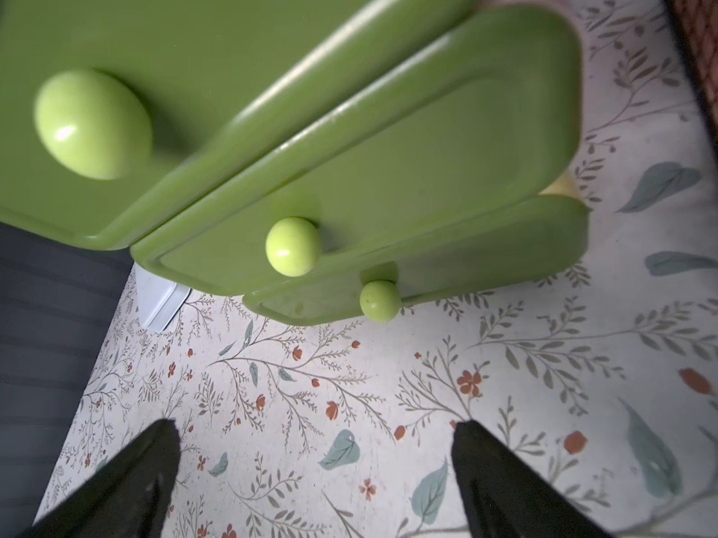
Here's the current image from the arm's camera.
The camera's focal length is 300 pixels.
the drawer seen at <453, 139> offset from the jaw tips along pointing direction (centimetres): 3
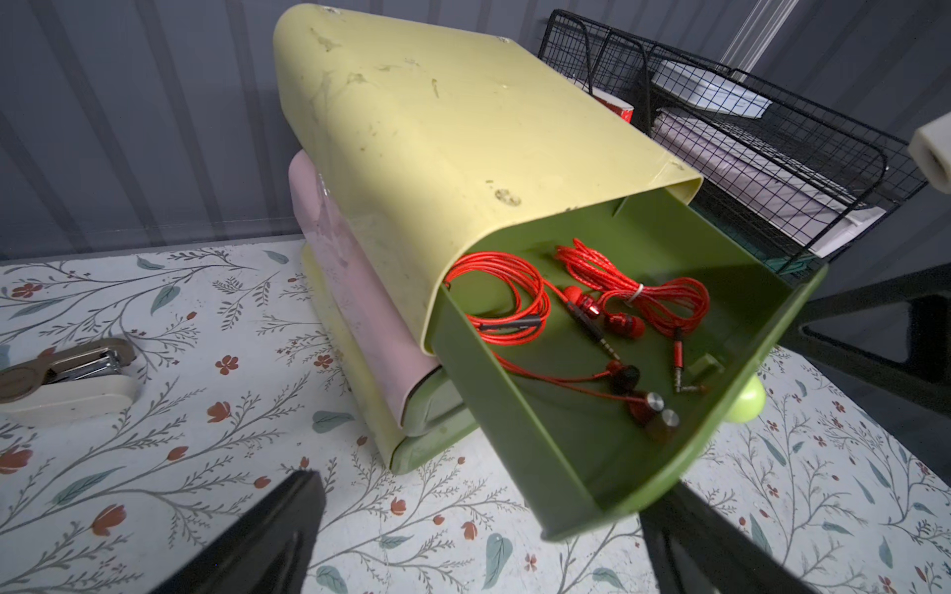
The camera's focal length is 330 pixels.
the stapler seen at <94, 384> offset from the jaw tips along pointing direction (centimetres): 11
